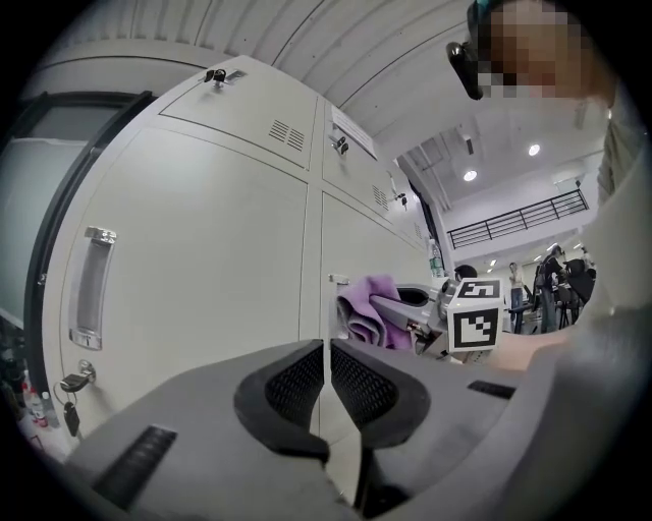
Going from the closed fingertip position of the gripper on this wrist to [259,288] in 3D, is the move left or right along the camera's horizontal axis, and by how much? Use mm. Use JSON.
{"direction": "left", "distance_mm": 81}

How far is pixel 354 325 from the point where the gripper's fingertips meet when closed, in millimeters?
120

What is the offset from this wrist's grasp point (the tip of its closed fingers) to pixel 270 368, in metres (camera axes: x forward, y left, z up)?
(-0.048, 0.035, 0.001)

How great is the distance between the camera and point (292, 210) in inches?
8.28

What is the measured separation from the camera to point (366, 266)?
0.946 ft

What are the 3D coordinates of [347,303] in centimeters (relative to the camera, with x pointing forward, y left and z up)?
(22.7, -3.2, -6.7)

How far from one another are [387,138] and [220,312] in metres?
1.906

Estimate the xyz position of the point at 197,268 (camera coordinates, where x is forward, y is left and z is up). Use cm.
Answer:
(12.1, 12.4, -0.8)

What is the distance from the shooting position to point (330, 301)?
0.214 m

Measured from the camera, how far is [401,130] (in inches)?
46.26

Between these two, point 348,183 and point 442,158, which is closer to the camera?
point 348,183

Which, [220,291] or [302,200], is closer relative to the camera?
[220,291]

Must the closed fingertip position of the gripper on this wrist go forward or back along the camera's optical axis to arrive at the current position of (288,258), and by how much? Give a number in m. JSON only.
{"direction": "forward", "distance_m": 0.079}

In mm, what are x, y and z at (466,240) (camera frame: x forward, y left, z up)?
(4588, -5230, 718)

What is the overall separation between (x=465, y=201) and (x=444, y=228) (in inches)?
59.23

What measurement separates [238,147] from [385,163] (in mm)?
597

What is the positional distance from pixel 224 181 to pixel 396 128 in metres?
1.848

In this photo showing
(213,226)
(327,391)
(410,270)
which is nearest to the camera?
(213,226)

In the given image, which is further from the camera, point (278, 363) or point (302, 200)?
point (302, 200)

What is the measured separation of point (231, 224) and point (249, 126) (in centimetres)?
18.5

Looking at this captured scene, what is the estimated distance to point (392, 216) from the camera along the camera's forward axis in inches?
17.33

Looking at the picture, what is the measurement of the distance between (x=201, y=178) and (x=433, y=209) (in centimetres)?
661.4

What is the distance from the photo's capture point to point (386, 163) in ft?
1.890

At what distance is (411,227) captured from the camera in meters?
0.542

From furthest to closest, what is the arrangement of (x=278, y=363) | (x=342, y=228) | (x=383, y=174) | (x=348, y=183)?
(x=383, y=174), (x=348, y=183), (x=342, y=228), (x=278, y=363)

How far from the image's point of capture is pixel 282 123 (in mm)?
239

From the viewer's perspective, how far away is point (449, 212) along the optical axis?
5024mm
